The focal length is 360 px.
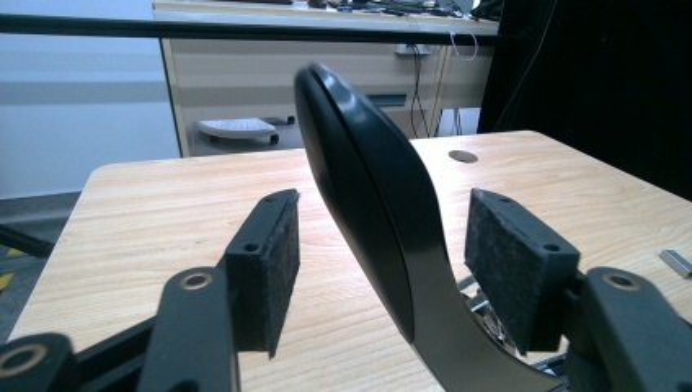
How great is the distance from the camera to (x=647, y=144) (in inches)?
47.44

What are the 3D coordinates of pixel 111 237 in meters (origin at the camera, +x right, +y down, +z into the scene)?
(-0.240, 0.042, 0.358)

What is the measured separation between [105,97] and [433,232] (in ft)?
4.813

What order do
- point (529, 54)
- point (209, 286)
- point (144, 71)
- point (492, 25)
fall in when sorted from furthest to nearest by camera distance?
point (492, 25)
point (529, 54)
point (144, 71)
point (209, 286)

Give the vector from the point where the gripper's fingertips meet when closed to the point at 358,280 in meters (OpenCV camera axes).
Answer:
(0.001, 0.072, 0.220)

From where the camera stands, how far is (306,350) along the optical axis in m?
0.266

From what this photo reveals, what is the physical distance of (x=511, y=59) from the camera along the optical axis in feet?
4.583

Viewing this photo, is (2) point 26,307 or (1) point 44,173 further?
(1) point 44,173

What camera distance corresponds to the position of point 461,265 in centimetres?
36.0

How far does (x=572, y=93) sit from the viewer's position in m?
1.428

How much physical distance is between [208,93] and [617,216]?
136.2cm

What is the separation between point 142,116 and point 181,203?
3.535 feet

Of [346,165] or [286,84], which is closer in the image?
[346,165]

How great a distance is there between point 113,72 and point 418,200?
1437 mm

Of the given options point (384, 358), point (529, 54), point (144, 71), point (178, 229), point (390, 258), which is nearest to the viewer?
point (390, 258)

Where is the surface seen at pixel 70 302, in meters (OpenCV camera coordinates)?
(-0.225, 0.087, 0.286)

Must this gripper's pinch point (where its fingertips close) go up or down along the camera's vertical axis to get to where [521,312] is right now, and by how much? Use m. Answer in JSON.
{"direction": "down", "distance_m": 0.018}

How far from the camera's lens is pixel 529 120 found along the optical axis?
1474mm

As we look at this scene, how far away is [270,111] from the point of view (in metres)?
1.537

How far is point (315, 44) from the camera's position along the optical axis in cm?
144.0

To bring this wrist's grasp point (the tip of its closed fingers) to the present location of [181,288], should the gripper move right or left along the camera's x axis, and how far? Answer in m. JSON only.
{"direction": "left", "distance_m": 0.039}

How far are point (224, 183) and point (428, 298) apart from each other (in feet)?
1.377

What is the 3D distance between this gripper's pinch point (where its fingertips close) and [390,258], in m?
0.030

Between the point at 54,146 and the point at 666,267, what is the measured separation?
64.76 inches

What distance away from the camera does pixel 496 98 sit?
148.0 centimetres

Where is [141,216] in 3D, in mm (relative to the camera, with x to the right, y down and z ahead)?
(-229, 23, 392)

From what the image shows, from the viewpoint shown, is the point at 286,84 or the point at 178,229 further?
the point at 286,84
